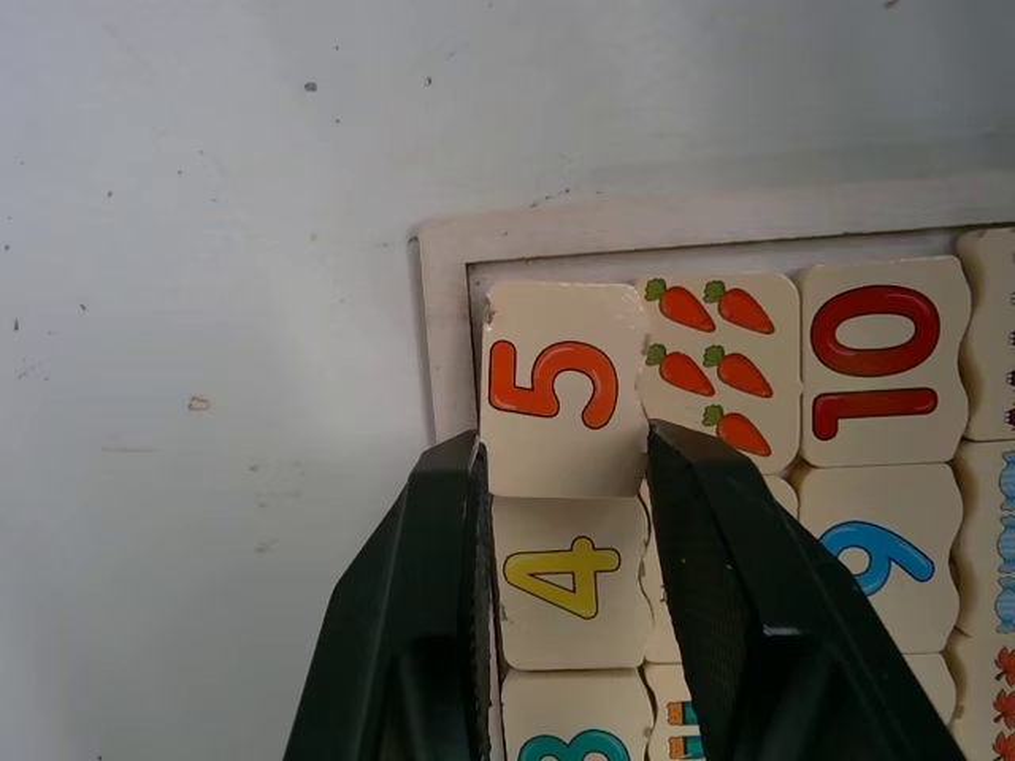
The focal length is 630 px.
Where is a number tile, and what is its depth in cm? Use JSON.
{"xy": [562, 419], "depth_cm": 9.9}
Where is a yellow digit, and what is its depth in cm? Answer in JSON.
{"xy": [582, 562], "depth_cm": 11.4}
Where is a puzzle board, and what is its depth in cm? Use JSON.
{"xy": [777, 317], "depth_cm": 10.7}
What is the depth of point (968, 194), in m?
0.10
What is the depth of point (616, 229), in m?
0.11
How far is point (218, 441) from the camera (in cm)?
11.9
